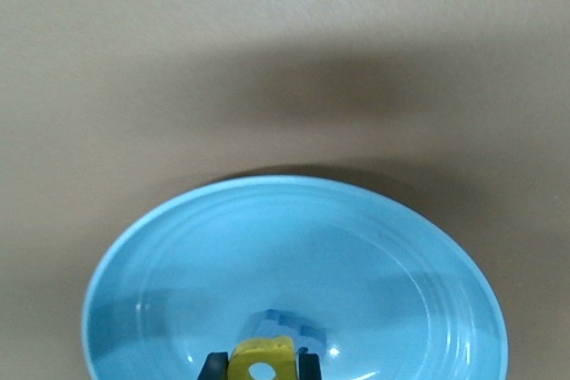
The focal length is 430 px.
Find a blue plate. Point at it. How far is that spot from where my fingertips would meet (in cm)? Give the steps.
Where the fingertips would meet: at (262, 377), depth ≈ 16.4 cm
Blue plate: at (325, 257), depth ≈ 19.4 cm
Forward = object depth − fingertip depth = 19.4 − 16.4 = 3.0 cm
Right of the fingertips ≈ 2.7 cm
Down from the fingertips ≈ -4.3 cm
Straight-line distance = √(forward² + right² + down²) = √(3.0² + 2.7² + (-4.3)²) = 5.9 cm
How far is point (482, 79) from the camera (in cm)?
16.6
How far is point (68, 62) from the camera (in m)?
0.177
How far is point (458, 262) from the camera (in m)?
0.175
